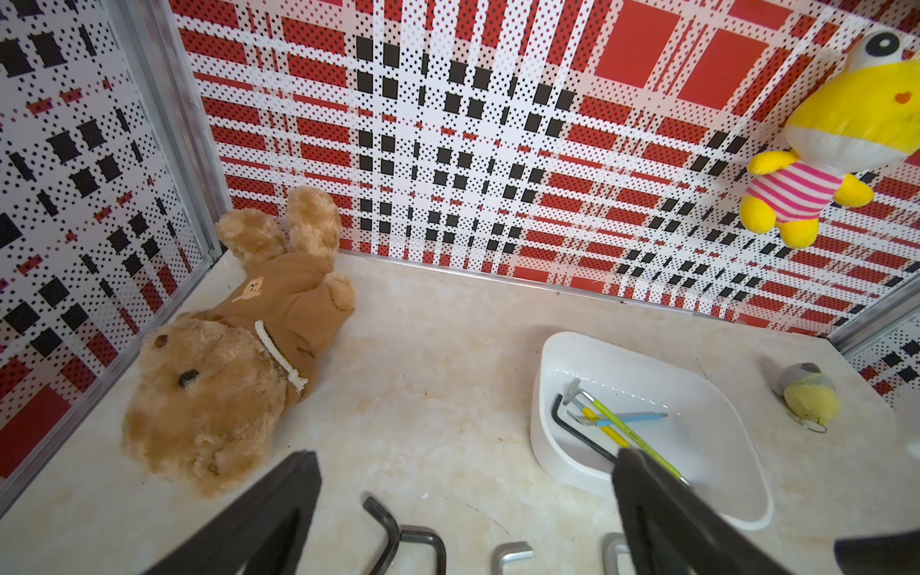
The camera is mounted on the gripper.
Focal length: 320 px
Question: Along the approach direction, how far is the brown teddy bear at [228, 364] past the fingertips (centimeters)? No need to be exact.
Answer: 15

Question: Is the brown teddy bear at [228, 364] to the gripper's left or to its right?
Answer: left

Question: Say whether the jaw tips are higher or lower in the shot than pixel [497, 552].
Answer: higher

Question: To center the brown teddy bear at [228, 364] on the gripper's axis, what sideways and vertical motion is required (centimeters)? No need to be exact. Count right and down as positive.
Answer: (-20, 9)

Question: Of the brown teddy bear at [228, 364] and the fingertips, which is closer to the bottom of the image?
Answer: the fingertips

